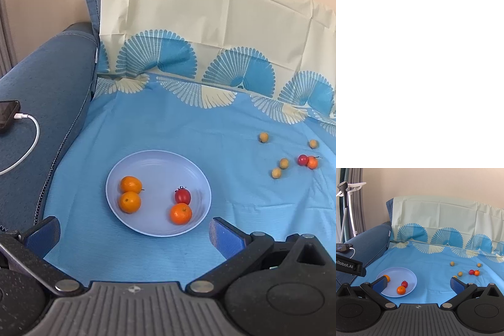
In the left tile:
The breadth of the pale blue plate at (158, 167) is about 0.19 m.
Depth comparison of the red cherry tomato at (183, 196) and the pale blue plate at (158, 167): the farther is the pale blue plate.
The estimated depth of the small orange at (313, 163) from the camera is 0.48 m.
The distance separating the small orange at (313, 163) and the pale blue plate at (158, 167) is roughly 0.42 m.
